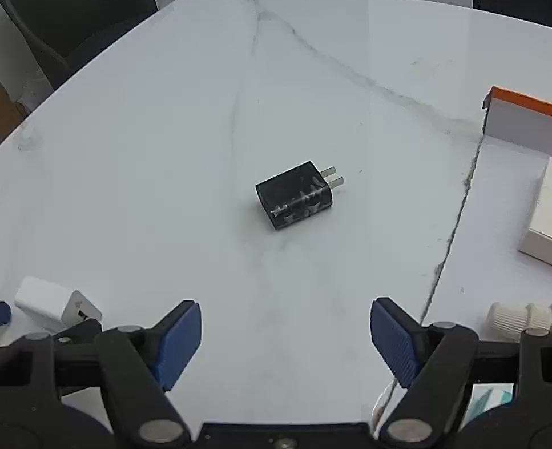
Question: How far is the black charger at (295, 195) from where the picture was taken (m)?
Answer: approximately 0.286 m

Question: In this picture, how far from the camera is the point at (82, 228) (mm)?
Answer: approximately 326 mm

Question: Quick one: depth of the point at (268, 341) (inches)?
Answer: approximately 9.7 in

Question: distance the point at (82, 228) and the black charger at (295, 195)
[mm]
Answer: approximately 179 mm

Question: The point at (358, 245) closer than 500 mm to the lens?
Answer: yes

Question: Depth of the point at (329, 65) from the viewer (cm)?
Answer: approximately 40.9 cm

